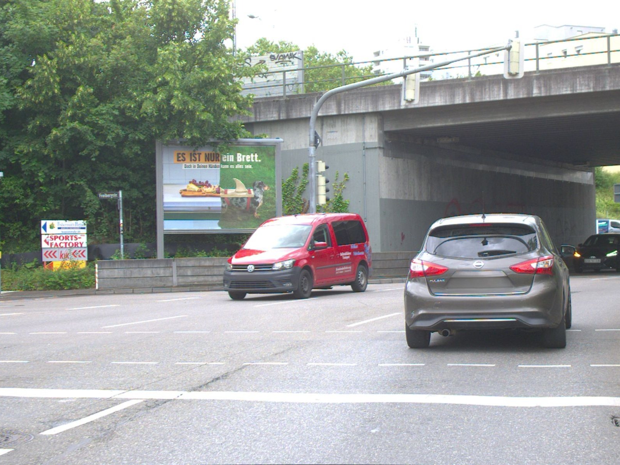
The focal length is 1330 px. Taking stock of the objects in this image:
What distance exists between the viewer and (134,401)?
35.7ft

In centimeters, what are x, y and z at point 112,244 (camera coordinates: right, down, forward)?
(-600, 37, 4031)

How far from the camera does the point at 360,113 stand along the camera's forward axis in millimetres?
44515

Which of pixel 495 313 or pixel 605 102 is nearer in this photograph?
pixel 495 313

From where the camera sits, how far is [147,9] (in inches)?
1684

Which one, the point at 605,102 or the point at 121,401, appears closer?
the point at 121,401

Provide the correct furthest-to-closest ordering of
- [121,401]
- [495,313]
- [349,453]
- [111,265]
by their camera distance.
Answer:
[111,265] → [495,313] → [121,401] → [349,453]

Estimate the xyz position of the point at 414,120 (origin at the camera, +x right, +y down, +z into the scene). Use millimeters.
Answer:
(3499, -3703, 44327)

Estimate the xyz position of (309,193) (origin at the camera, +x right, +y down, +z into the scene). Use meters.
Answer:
(-0.01, -1.32, 45.63)

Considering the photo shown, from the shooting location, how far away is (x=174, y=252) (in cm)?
3952

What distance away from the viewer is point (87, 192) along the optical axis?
40.3 metres

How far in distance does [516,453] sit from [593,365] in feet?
16.5

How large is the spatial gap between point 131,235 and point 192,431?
32195mm

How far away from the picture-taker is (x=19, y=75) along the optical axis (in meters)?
40.3

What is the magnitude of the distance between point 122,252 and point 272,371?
27.7m

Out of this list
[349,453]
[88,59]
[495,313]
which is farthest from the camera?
[88,59]

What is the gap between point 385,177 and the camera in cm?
4432

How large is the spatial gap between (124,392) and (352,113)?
3367 cm

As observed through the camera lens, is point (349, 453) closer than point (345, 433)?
Yes

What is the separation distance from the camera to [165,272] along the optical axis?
36.6 meters

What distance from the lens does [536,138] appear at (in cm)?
4903

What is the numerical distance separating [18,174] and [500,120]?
15.3 m

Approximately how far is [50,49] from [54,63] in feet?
1.64
